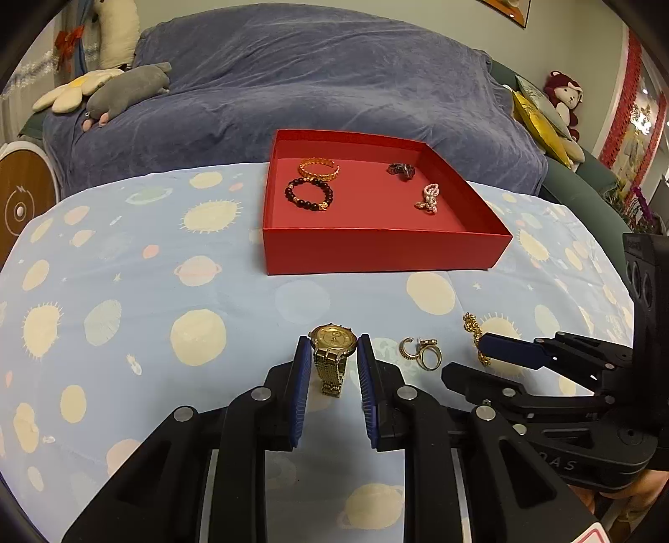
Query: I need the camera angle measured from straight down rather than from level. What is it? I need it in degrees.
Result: 42°
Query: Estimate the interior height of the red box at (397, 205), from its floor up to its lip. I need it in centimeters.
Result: 4.7 centimetres
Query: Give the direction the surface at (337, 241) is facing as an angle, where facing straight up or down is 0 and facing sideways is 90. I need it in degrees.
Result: 89°
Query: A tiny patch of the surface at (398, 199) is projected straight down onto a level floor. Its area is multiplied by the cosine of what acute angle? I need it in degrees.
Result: 1°
